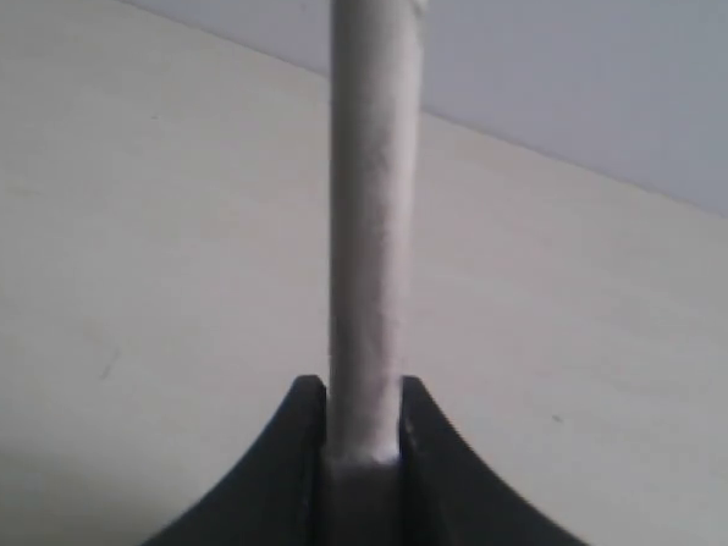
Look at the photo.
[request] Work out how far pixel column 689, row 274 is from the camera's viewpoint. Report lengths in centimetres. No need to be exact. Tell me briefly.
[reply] Pixel column 689, row 274 lies at roughly 39 centimetres from the camera.
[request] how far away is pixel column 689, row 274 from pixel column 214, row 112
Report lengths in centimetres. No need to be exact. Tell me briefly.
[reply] Pixel column 214, row 112 and pixel column 689, row 274 sit about 31 centimetres from each other.
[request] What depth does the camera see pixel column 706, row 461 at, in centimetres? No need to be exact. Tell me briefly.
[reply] The distance between the lens and pixel column 706, row 461 is 28 centimetres.
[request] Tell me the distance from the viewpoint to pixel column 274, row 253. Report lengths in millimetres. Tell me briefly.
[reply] Seen from the camera, pixel column 274, row 253 lies at a depth of 295 millimetres.
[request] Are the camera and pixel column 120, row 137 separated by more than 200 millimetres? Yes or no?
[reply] yes
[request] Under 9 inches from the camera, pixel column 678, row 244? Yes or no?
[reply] no
